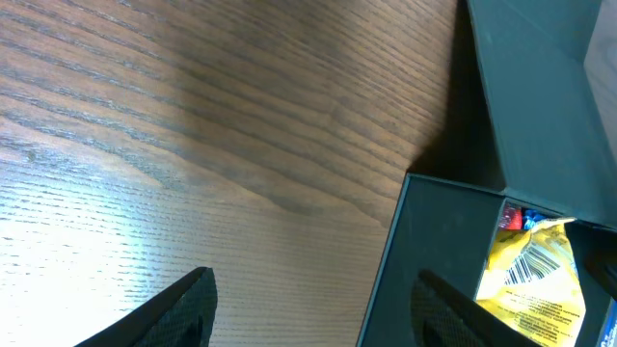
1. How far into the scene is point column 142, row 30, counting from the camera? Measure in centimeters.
roughly 16.0 centimeters
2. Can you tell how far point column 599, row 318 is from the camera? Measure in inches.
roughly 10.9 inches
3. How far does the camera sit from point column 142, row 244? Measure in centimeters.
roughly 17.6 centimeters
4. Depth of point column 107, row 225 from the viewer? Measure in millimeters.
roughly 167 millimeters
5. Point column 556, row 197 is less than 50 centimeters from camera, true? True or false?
true
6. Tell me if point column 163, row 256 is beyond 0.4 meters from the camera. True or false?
false
